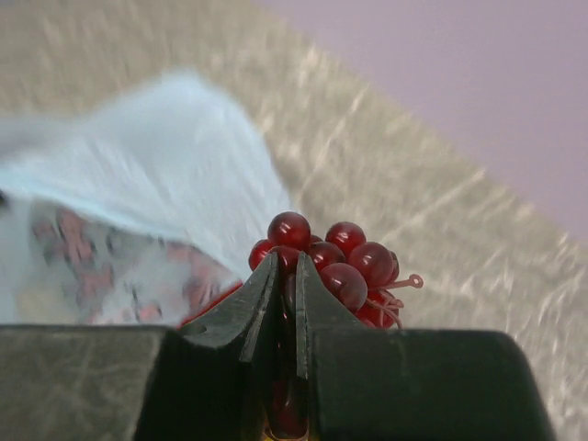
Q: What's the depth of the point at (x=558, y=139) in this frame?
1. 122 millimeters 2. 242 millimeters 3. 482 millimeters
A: 3. 482 millimeters
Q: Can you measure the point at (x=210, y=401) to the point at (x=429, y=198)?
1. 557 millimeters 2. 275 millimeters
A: 1. 557 millimeters
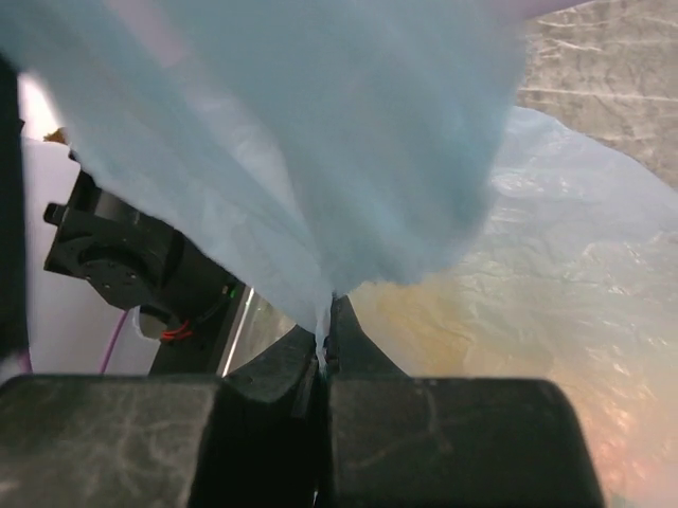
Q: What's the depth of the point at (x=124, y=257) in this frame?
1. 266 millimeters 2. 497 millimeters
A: 1. 266 millimeters
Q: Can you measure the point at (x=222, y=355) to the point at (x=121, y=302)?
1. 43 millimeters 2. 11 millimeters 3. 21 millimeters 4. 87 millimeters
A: 4. 87 millimeters
